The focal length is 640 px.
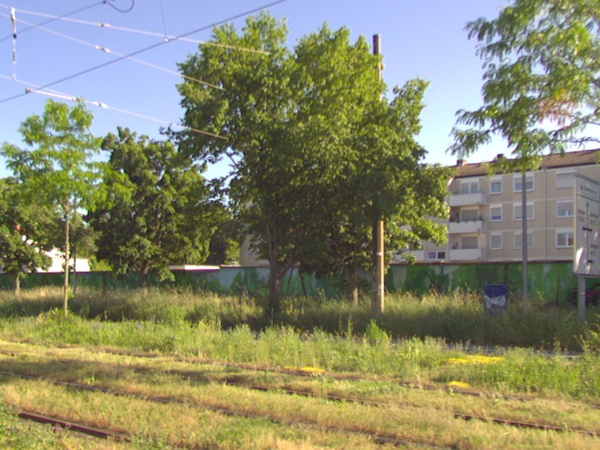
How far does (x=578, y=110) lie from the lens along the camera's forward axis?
10.0 meters

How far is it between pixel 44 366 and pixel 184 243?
2799 centimetres

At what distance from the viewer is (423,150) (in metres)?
21.6

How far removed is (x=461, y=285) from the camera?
2986 centimetres

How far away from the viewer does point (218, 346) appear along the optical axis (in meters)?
12.6

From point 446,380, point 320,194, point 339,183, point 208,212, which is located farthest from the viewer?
point 208,212

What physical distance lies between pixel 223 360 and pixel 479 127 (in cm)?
590

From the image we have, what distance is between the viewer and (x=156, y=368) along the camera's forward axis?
34.4 feet

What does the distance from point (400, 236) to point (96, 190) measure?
661 inches

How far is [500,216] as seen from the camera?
6854 centimetres

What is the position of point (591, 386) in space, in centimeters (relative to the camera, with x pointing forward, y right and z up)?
(842, 369, -201)

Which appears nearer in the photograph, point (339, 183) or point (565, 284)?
point (339, 183)

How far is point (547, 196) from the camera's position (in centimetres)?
6617

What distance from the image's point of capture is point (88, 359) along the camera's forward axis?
1149 cm

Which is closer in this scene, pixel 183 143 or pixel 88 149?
pixel 88 149

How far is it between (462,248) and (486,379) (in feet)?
207

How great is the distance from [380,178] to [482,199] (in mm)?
51758

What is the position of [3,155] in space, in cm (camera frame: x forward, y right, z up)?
(1619, -772, 176)

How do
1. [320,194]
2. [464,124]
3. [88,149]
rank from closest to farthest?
1. [464,124]
2. [88,149]
3. [320,194]

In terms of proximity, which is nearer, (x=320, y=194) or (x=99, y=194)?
(x=99, y=194)

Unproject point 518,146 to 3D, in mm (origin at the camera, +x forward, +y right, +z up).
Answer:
(10587, 3425, 1186)

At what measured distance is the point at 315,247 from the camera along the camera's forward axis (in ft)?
72.8

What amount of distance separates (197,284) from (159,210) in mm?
5298
